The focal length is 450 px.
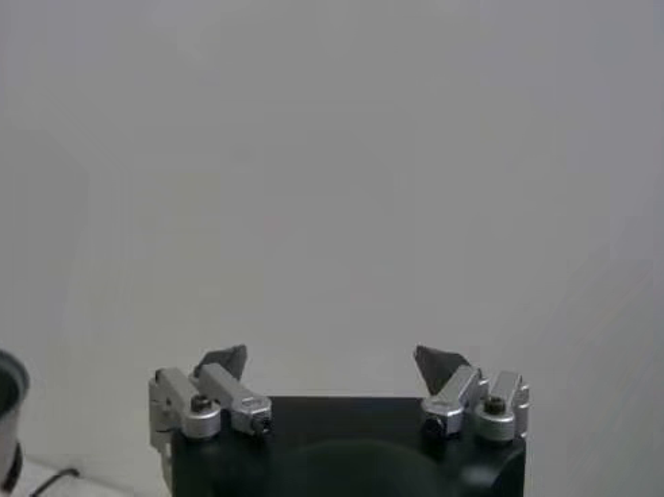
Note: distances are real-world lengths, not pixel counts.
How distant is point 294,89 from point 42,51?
1.151ft

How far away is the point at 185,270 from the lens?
538mm

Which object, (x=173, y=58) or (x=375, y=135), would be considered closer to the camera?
(x=375, y=135)

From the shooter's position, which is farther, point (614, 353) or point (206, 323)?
point (206, 323)

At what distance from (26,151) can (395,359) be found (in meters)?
0.547

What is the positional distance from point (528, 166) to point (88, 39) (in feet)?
1.789

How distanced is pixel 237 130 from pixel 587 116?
1.194 ft

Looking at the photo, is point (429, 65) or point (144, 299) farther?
point (144, 299)

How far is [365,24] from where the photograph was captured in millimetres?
483

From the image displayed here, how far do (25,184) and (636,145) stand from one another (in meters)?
0.715

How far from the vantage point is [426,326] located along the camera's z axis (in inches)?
18.88

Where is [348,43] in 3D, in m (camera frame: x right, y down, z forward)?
(0.017, -0.222, 0.489)

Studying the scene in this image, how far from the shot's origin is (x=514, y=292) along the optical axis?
0.460m

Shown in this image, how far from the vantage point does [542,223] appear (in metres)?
0.452

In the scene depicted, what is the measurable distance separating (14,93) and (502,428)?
699 mm

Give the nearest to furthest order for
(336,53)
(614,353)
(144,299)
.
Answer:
(614,353)
(336,53)
(144,299)

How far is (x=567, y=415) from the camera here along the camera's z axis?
0.455 meters

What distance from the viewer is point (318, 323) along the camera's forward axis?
50.4 centimetres

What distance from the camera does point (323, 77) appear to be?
496 mm

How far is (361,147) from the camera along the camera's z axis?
0.487 m

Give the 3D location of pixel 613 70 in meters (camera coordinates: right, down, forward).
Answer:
(0.266, -0.168, 0.435)

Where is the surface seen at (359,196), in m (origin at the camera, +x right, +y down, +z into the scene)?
(0.029, -0.056, 0.489)

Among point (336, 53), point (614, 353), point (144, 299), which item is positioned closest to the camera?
point (614, 353)
